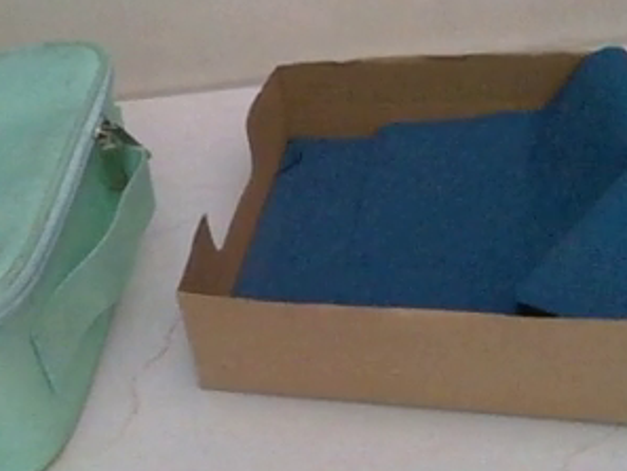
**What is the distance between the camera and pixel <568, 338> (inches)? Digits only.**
12

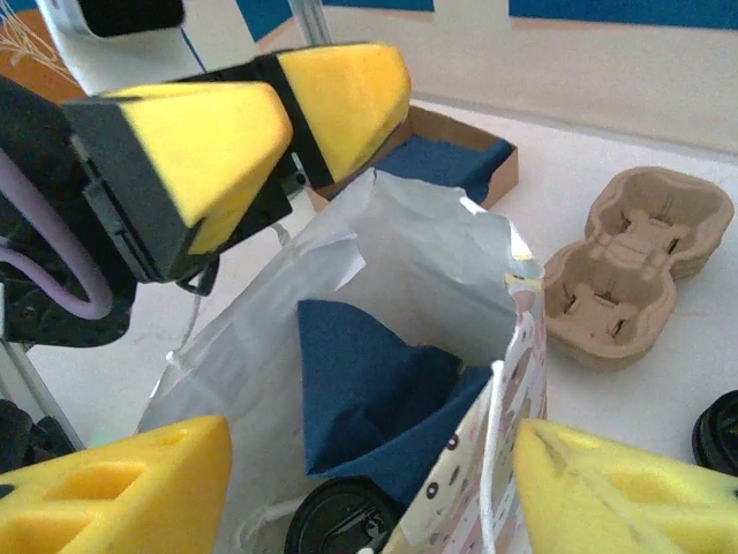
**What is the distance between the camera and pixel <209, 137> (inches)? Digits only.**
5

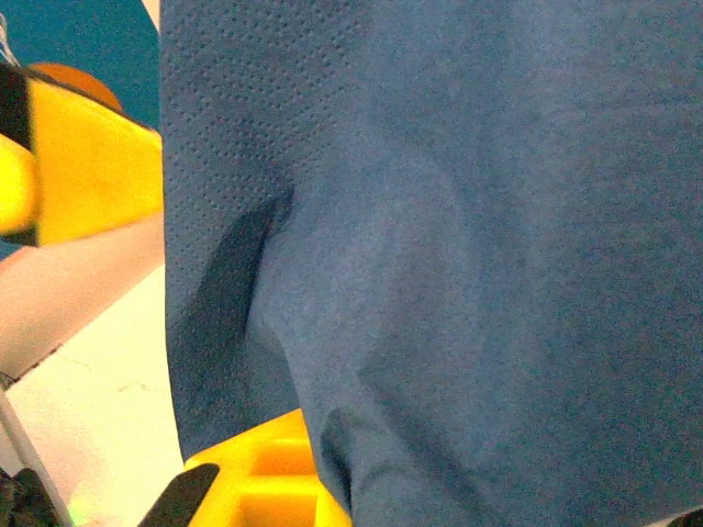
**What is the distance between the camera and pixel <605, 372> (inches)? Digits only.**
2

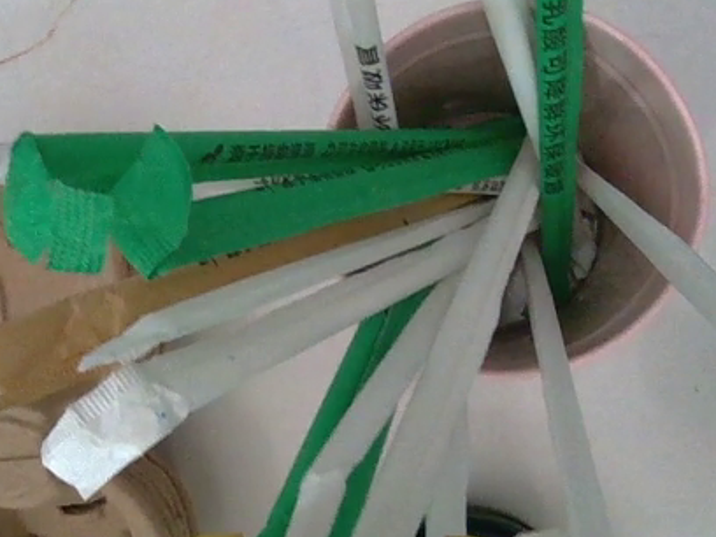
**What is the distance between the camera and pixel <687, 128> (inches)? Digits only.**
7

